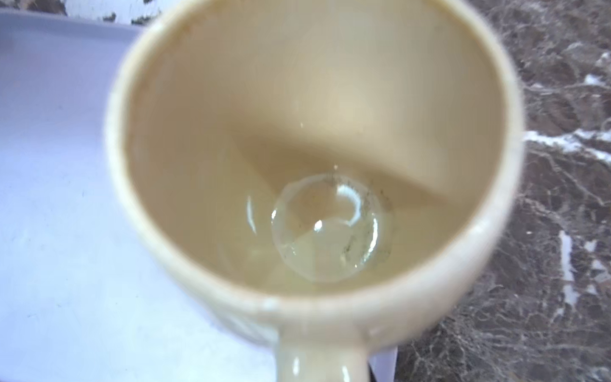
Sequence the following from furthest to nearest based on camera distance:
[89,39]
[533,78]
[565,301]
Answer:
[89,39], [533,78], [565,301]

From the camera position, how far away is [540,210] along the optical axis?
0.524 ft

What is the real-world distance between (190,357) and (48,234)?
117 millimetres

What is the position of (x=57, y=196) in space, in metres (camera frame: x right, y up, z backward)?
(-0.158, -0.004, -0.193)

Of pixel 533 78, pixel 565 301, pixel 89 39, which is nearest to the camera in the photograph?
pixel 565 301

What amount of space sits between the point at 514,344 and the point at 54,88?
32.4 centimetres

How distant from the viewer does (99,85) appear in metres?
0.203

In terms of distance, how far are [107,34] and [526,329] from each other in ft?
1.017

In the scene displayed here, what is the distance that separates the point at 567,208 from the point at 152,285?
25.0cm

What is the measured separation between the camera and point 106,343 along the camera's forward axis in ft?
0.568

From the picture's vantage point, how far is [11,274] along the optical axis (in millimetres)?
188

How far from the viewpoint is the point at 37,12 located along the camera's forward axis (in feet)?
0.729

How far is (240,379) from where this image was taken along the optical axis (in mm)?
160

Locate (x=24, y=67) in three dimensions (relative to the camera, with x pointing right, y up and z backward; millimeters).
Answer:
(-189, 77, -211)

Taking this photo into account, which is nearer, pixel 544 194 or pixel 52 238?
pixel 544 194

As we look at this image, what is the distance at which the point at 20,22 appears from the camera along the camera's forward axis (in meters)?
0.210

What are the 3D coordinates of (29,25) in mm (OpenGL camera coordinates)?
(-183, 103, -211)

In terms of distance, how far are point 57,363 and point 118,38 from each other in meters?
0.195

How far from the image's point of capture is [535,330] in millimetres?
149

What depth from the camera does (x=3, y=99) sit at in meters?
0.209

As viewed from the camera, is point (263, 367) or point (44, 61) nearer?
point (263, 367)

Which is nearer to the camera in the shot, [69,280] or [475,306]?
[475,306]

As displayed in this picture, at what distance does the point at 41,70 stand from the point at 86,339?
16.9 centimetres
